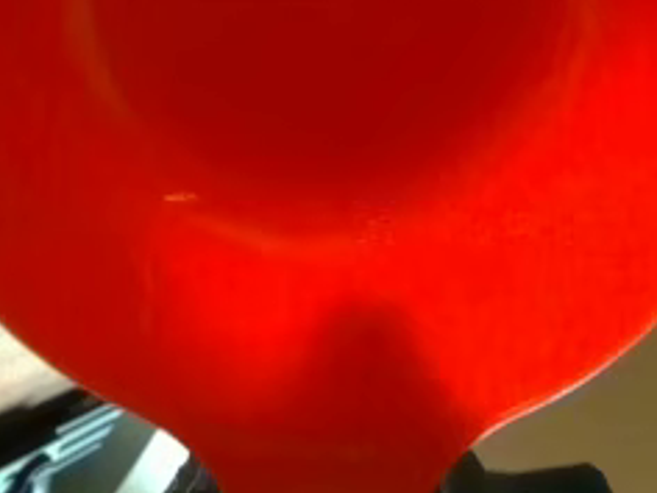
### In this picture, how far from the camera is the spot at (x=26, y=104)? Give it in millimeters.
The depth is 102 millimeters.

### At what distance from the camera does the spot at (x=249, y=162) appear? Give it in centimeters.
Close to 11.5 centimeters.

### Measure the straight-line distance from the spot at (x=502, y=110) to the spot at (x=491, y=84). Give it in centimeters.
~0.4 centimeters

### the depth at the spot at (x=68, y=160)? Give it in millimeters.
Maybe 104 millimeters.

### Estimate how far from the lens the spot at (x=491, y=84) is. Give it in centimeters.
About 11.3 centimeters from the camera.

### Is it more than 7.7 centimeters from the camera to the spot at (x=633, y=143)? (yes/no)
yes

